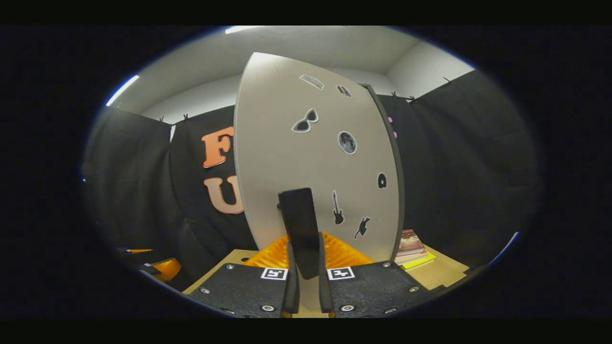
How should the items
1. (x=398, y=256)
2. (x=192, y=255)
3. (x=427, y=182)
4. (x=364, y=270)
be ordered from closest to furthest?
(x=364, y=270)
(x=398, y=256)
(x=192, y=255)
(x=427, y=182)

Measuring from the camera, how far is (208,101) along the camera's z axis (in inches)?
44.79

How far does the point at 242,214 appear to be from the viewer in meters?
0.94

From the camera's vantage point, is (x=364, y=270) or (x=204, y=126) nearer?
(x=364, y=270)

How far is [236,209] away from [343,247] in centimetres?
96.7

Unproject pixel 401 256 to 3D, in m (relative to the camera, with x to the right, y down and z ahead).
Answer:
(0.436, 0.422, 0.503)

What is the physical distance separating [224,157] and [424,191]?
1.46 meters

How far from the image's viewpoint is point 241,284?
52mm

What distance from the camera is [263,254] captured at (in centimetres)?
9.2

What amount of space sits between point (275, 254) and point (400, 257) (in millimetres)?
704

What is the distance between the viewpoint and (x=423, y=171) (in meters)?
0.90

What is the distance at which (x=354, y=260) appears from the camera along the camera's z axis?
0.08m

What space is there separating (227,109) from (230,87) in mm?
569

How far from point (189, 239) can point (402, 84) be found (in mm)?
2722

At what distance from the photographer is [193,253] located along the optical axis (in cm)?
68.8

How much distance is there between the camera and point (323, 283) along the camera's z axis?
0.06m

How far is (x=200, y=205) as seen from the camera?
846mm

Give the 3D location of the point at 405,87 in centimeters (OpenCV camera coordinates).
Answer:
(120.6, -122.8, 127.0)

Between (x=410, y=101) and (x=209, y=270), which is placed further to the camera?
(x=410, y=101)

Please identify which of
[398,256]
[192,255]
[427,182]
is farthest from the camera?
[427,182]

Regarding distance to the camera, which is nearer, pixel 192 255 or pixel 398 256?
pixel 398 256

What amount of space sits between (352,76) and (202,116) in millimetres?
1713

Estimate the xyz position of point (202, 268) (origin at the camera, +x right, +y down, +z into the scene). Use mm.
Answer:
(-741, 741, 683)
